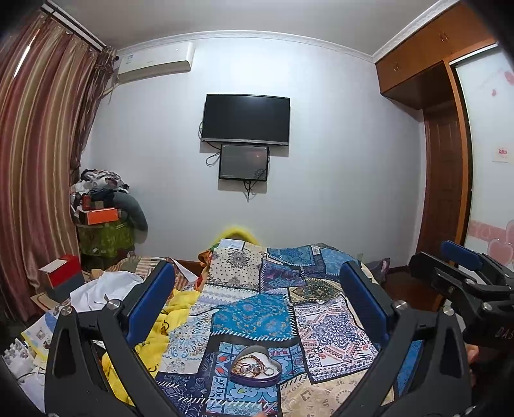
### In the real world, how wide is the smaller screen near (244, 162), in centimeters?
That'd be about 40.3 centimeters.

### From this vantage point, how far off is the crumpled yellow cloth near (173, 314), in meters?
Approximately 0.515 meters.

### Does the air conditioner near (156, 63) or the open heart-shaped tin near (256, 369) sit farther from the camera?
Probably the air conditioner.

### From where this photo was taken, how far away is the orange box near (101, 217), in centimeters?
The orange box near (101, 217) sits about 116.5 centimeters away.

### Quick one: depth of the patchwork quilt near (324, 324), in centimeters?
Close to 41.5 centimeters.

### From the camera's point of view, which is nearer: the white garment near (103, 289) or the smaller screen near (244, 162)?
The white garment is nearer.

